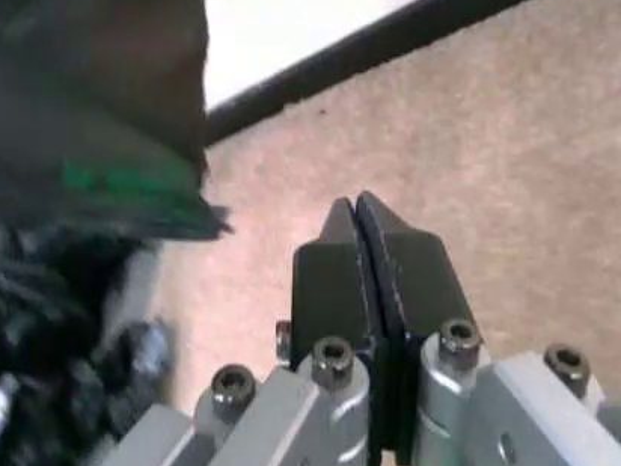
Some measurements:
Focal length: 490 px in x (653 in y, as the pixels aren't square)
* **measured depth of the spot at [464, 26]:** 0.590 m
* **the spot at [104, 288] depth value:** 0.850 m
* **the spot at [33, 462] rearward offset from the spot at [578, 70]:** 0.216 m
